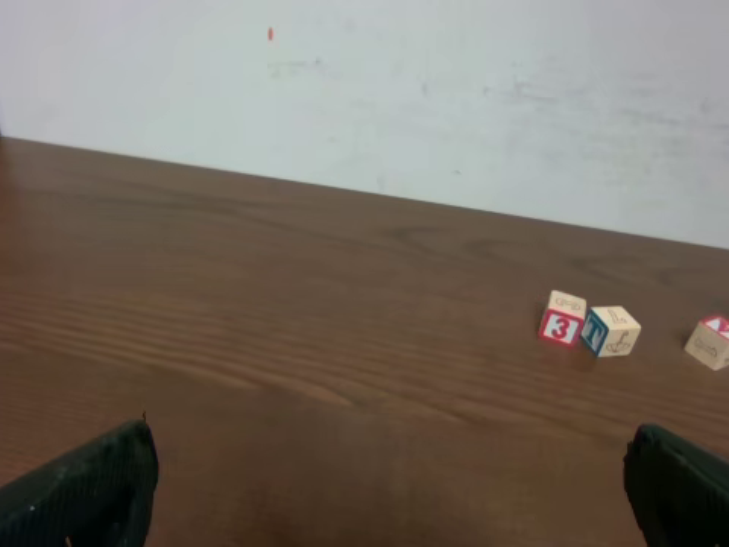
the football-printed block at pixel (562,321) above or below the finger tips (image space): above
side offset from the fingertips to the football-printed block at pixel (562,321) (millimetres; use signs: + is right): 135
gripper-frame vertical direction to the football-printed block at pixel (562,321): down
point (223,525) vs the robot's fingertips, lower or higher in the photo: lower
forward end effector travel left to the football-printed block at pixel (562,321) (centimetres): 26.3
